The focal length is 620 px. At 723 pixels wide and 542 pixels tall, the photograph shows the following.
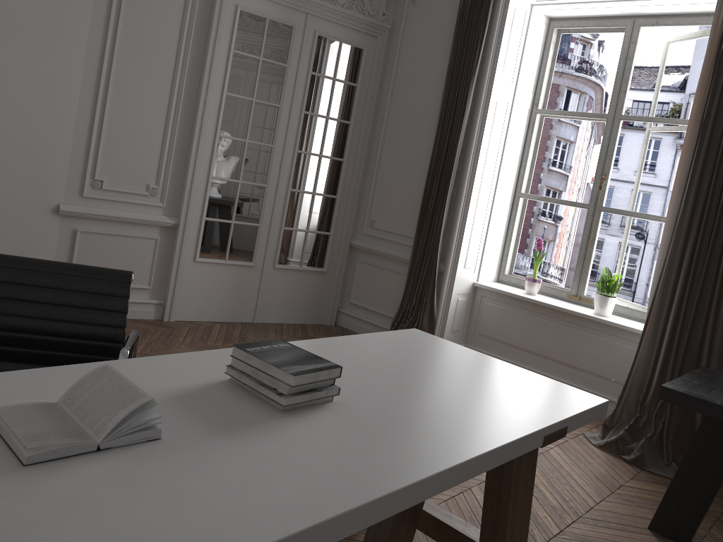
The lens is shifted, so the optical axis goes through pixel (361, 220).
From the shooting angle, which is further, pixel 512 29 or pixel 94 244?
pixel 512 29

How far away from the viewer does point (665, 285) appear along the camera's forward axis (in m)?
3.92

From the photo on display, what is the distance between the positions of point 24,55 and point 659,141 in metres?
6.64

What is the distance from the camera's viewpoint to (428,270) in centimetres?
504

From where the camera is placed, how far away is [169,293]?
4864 millimetres

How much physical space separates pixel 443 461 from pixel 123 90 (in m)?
3.90

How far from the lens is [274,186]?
5223 mm

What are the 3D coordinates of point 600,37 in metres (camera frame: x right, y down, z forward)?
(2.99, -2.29, 7.82)

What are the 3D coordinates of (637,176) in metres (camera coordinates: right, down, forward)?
(2.33, -0.37, 5.27)

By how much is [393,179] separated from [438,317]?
1283 millimetres

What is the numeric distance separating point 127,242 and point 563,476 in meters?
3.38

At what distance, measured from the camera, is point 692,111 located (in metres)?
3.87

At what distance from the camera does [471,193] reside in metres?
4.99

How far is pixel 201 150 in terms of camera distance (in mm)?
4835

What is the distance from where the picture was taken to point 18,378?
1.53m

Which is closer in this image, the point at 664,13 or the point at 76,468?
the point at 76,468

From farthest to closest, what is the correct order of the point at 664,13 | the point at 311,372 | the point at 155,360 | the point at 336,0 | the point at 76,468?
1. the point at 336,0
2. the point at 664,13
3. the point at 155,360
4. the point at 311,372
5. the point at 76,468

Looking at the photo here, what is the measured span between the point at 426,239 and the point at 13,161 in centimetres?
306

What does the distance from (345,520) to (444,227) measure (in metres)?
3.92

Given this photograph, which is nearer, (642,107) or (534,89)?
(534,89)

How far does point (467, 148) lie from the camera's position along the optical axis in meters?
5.01

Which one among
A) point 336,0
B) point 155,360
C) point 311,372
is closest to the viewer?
point 311,372

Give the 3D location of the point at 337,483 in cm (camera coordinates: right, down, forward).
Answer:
(-5, 55, 131)
